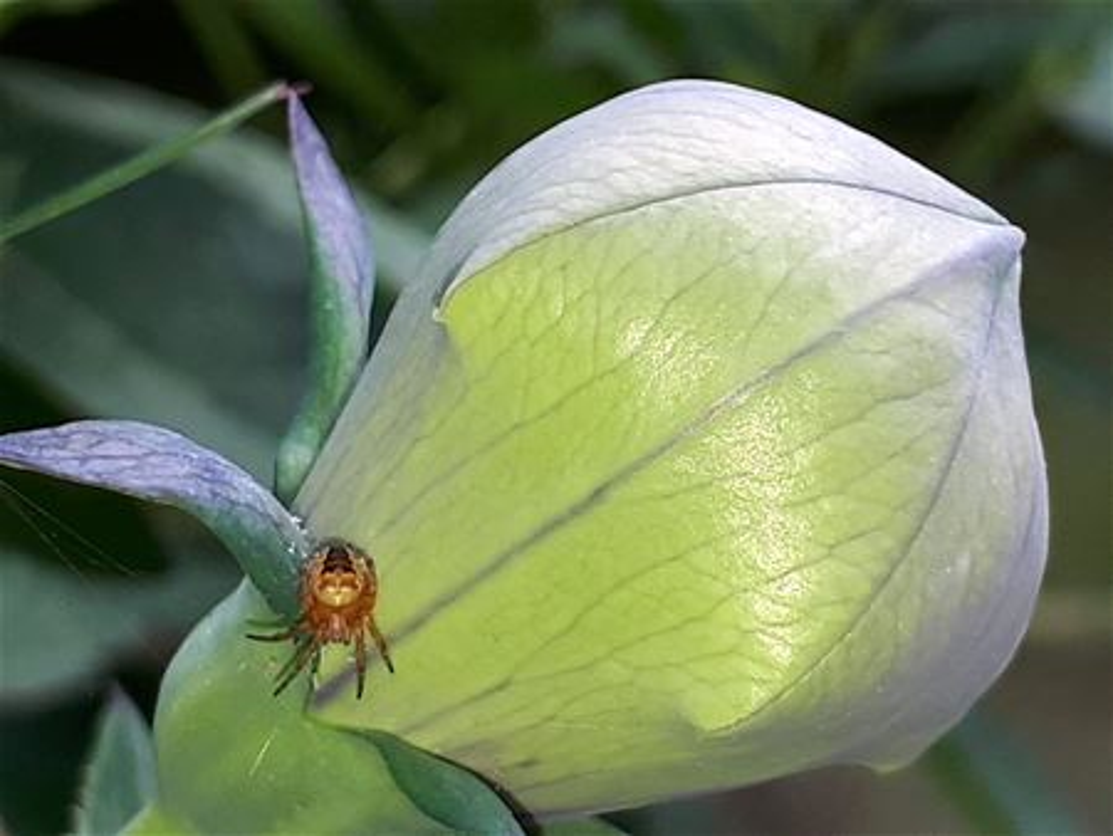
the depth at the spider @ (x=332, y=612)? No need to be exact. ~13 cm
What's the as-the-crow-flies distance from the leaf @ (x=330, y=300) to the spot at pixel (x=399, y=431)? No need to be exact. ~1 cm
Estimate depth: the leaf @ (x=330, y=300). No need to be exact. ~15 cm
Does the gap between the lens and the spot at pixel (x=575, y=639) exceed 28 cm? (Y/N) N
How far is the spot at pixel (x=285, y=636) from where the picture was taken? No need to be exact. ~14 cm
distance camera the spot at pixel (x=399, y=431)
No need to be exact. ~14 cm
